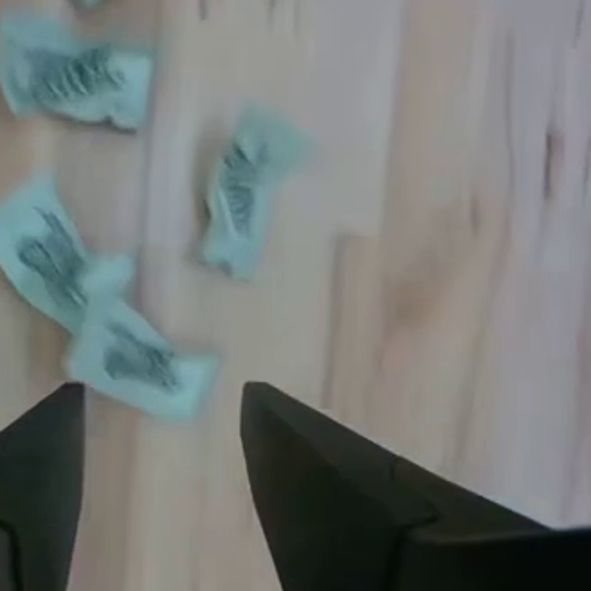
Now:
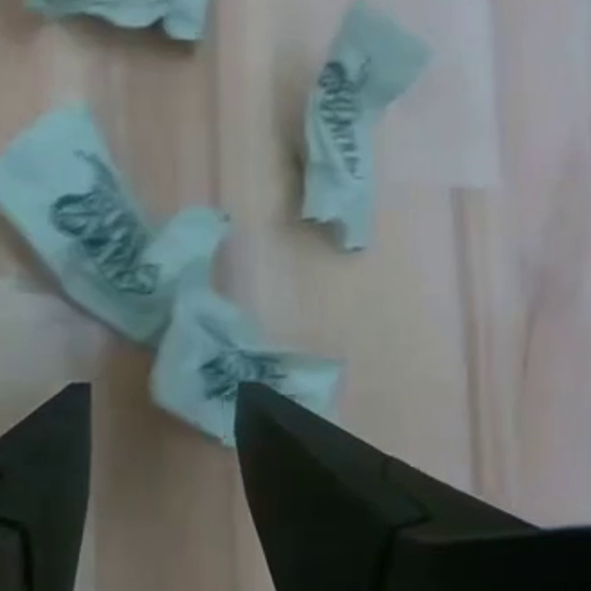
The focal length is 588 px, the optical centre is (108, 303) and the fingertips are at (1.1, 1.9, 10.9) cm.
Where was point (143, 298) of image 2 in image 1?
[75, 310]
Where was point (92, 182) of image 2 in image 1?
[48, 233]
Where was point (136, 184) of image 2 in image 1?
[81, 229]
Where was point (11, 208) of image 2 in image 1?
out of view
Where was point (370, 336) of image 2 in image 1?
[246, 339]
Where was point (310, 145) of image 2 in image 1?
[211, 206]
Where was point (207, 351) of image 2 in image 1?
[118, 346]
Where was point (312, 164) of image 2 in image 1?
[212, 220]
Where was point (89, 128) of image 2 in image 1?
[49, 195]
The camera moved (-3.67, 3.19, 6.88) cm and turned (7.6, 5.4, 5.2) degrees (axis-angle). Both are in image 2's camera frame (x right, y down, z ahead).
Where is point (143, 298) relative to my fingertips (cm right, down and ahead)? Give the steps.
Same point in image 1: (75, 310)
Lens distortion: small
Corrected for the turn = (75, 310) rotated by (-7.6, -5.4, -5.2) degrees = (23, 395)
Parallax in x = 23 - 143 = -120 px
Pixels from centre = 23 - 108 = -85 px
Depth = (focal length * move right - pixels from centre * move ahead) / parallax = (588 * (-3.67) - (-85) * 6.88) / (-120) = (-2157.96 - (-584.8)) / (-120) = -1573.16 / (-120) = 13.1 cm
Right of the camera = (x - centre x) * depth / focal length = (143 - 108) * 13.1 / 588 = 0.8 cm
Down from the camera = (y - centre y) * depth / focal length = (298 - 303) * 13.1 / 588 = -0.1 cm
Offset = (right, down, depth) - fingertips = (0.8, -0.1, 13.1) - (1.1, 1.9, 10.9) = (-0.3, -2.0, 2.2) cm
Between the fingers? no
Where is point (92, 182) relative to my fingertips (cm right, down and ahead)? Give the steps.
Same point in image 1: (48, 233)
Lens distortion: small
Corrected for the turn = (48, 233) rotated by (-7.6, -5.4, -5.2) degrees = (-11, 319)
Parallax in y = 319 - 182 = 137 px
Pixels from centre = 319 - 303 = 16 px
Depth = (focal length * move down - pixels from centre * move ahead) / parallax = (588 * 3.19 - 16 * 6.88) / 137 = (1875.72 - 110.08) / 137 = 1765.64 / 137 = 12.9 cm
Right of the camera = (x - centre x) * depth / focal length = (92 - 108) * 12.9 / 588 = -0.4 cm
Down from the camera = (y - centre y) * depth / focal length = (182 - 303) * 12.9 / 588 = -2.7 cm
Offset = (right, down, depth) - fingertips = (-0.4, -2.7, 12.9) - (1.1, 1.9, 10.9) = (-1.5, -4.6, 2.0) cm
Between the fingers? no
